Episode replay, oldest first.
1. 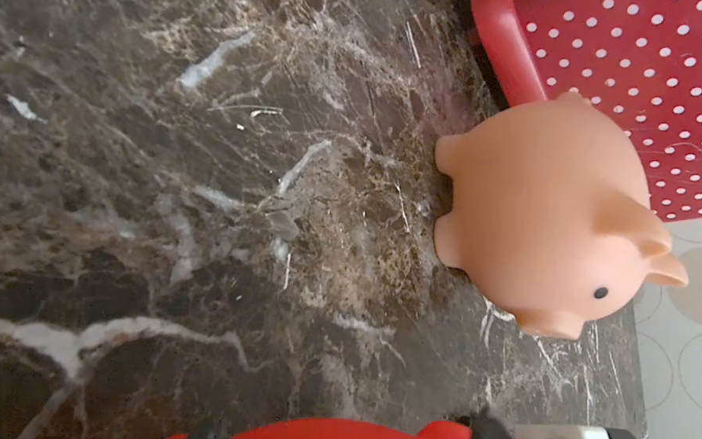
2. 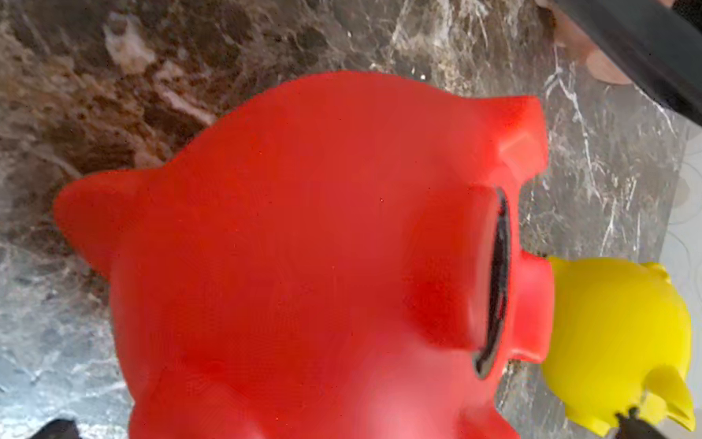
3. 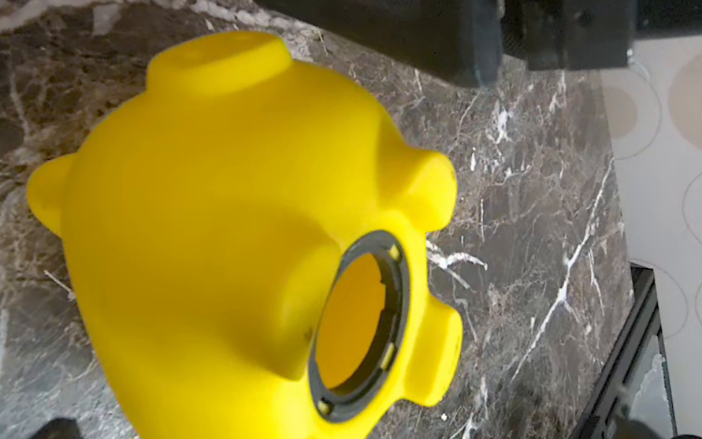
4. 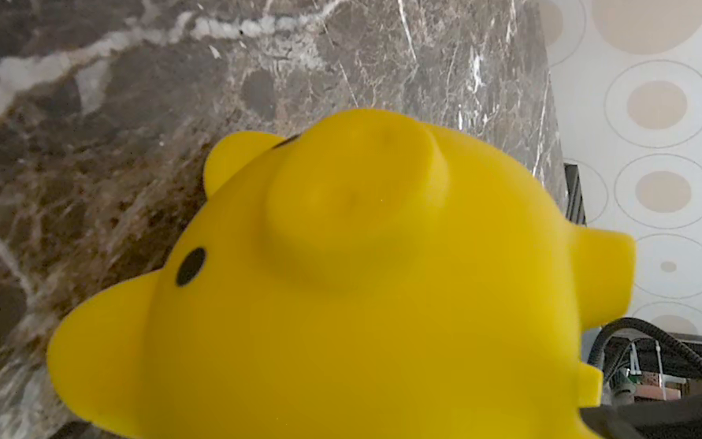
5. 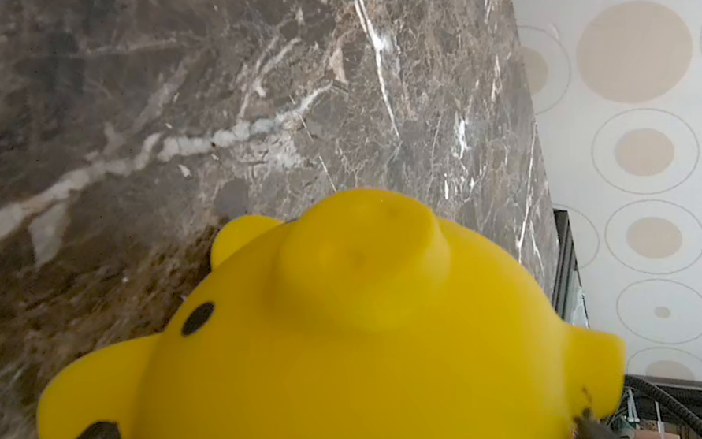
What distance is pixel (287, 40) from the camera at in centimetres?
19.3 cm.
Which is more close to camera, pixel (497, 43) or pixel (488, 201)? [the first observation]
Pixel (488, 201).
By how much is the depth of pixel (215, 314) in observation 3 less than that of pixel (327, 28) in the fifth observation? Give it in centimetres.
10.7 cm.
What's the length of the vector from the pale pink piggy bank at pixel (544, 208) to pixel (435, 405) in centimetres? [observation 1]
10.9 cm.
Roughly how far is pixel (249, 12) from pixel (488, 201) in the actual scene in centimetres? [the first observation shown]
15.4 cm.
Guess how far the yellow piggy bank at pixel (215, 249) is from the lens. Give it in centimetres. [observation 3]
10.8 cm.
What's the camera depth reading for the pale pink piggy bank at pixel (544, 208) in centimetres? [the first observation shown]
26.0 cm.
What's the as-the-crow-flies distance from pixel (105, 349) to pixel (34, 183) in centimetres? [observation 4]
3.7 cm.
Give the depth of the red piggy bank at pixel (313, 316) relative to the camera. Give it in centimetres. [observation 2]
9.7 cm.
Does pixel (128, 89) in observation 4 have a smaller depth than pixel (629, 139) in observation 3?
Yes.
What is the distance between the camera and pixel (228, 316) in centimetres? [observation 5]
9.8 cm.
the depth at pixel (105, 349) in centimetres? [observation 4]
11.1 cm.
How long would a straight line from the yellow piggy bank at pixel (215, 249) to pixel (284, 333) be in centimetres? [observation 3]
2.1 cm.
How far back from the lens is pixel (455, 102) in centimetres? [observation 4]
32.0 cm.
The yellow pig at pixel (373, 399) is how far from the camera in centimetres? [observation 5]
8.5 cm.
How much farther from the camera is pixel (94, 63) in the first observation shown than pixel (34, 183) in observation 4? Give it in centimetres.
3.1 cm.
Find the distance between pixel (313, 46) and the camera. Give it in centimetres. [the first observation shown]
22.7 cm.
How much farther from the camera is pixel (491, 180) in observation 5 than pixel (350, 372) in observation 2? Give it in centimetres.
31.0 cm.
